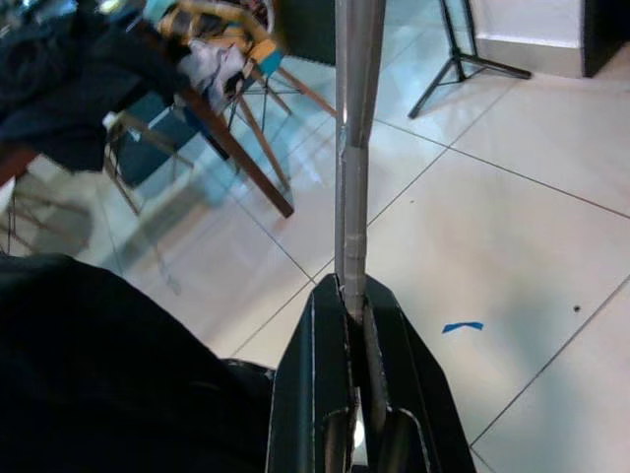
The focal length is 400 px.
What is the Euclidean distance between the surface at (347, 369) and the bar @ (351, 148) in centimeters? 4.1 cm
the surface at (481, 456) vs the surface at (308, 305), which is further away The surface at (481, 456)
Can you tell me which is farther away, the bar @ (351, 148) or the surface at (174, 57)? The surface at (174, 57)
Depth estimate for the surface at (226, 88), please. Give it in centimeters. 118.5 cm
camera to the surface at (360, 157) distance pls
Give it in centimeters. 7.7 cm
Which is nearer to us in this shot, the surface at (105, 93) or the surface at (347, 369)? The surface at (347, 369)
